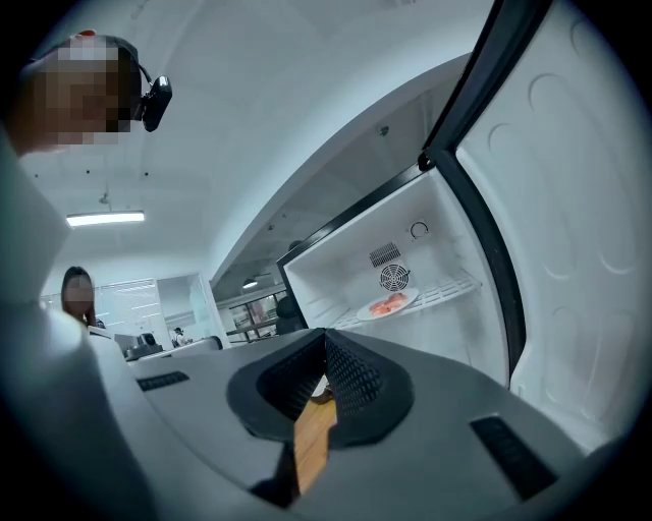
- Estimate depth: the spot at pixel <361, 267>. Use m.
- 0.49 m
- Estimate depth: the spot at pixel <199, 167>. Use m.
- 2.00 m
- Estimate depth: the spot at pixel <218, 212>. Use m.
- 2.35 m
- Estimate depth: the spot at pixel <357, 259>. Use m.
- 0.49 m
